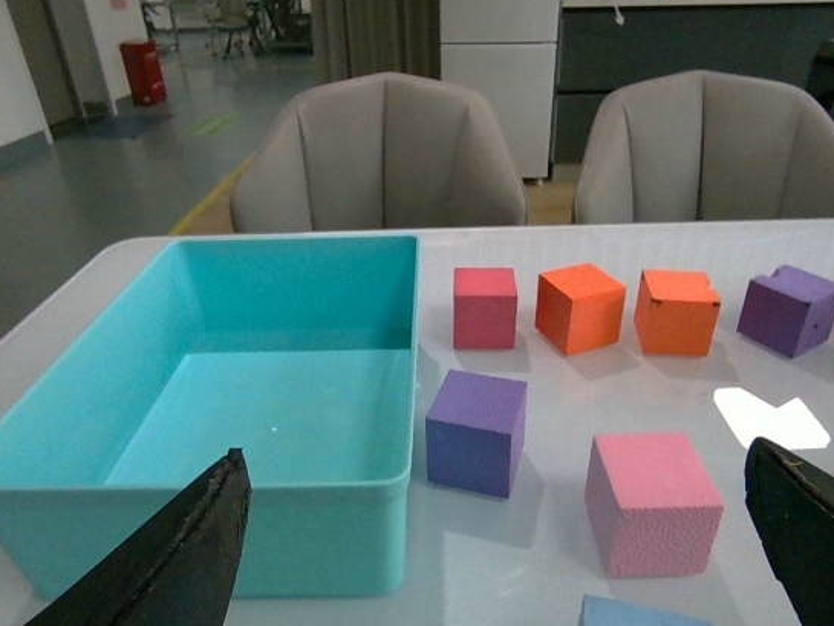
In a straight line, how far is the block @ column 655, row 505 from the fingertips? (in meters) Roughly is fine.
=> Distance is 0.28 m.
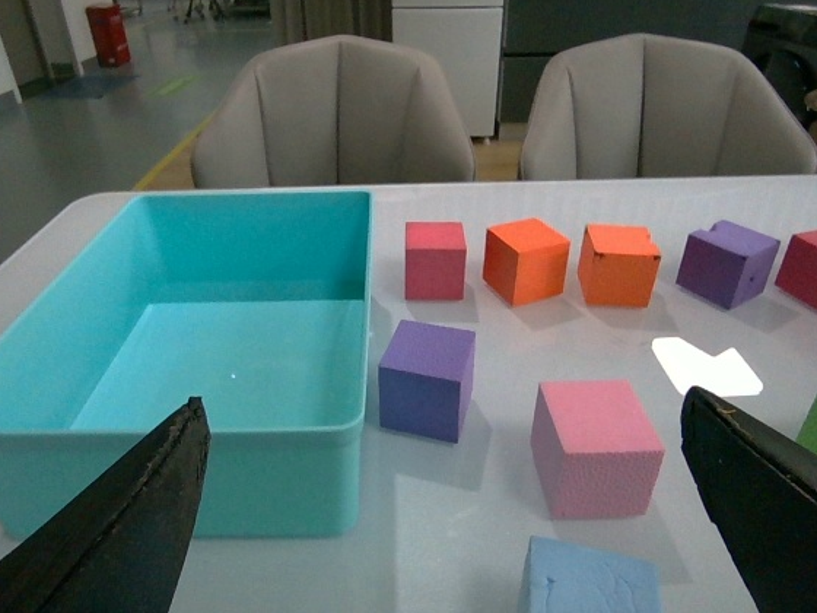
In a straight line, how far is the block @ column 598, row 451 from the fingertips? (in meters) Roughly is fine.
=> Distance is 0.27 m.
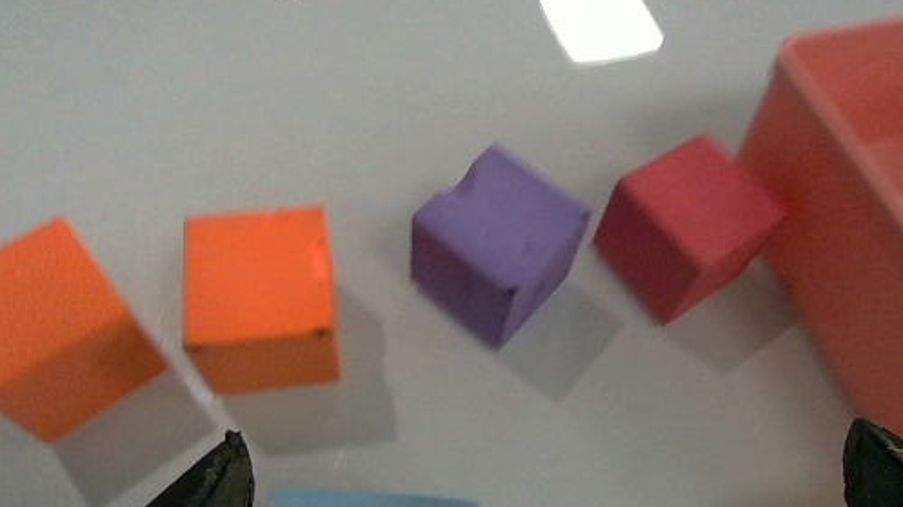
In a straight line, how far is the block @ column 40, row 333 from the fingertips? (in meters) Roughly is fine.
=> Distance is 0.24 m.
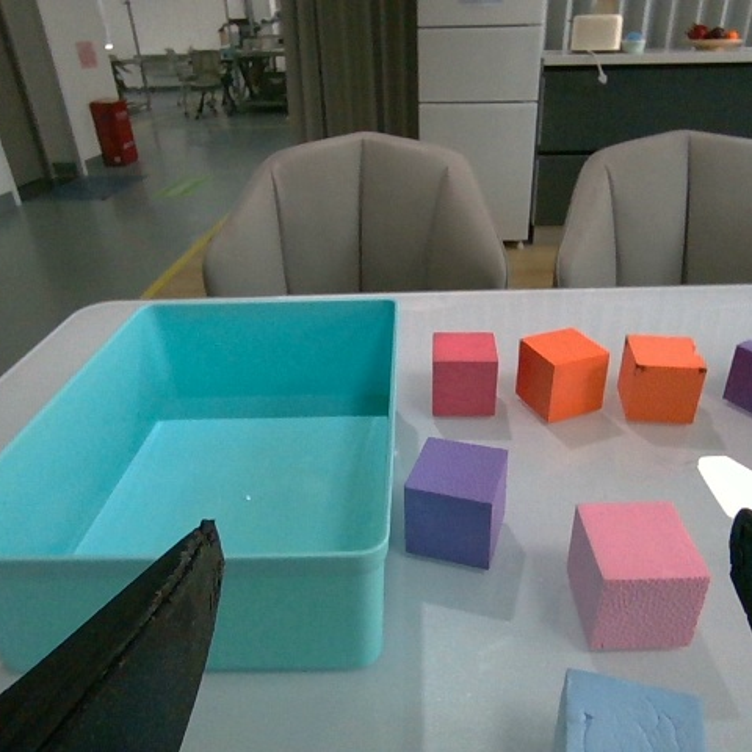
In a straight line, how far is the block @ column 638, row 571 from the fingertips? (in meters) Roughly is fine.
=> Distance is 0.28 m.
